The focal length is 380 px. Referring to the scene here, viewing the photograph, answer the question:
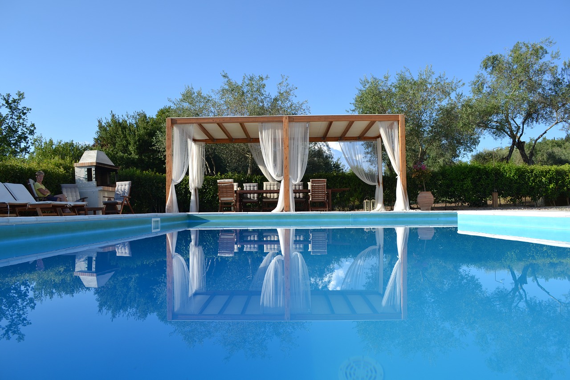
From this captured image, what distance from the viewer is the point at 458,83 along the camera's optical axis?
12312mm

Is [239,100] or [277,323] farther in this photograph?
[239,100]

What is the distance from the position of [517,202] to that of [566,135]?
6.63m

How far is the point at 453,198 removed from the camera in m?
11.7

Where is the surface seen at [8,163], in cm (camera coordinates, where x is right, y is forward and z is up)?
(-607, 826, 58)

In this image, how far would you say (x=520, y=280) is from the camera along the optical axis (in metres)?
2.70

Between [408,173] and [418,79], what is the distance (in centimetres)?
319

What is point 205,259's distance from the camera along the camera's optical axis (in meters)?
3.80

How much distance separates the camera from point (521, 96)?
14.2 metres

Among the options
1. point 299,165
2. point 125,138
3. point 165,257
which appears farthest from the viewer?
point 125,138

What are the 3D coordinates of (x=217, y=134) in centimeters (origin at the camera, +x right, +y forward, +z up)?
(-187, 1036, 153)

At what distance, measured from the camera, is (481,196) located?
1158 centimetres

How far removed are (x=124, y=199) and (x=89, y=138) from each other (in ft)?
49.5

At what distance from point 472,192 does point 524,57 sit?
22.5 feet

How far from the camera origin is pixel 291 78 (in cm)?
1384

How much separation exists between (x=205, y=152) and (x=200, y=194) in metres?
4.17

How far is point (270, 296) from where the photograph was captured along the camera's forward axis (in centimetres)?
231

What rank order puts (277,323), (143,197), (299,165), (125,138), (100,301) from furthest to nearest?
(125,138), (143,197), (299,165), (100,301), (277,323)

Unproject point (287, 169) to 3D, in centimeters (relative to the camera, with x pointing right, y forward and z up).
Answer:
(6, 901, 48)

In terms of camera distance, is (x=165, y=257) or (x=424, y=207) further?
(x=424, y=207)

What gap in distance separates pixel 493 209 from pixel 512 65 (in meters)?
7.16

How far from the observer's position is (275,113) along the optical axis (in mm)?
13500

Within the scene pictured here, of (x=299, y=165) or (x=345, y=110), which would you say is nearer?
(x=299, y=165)
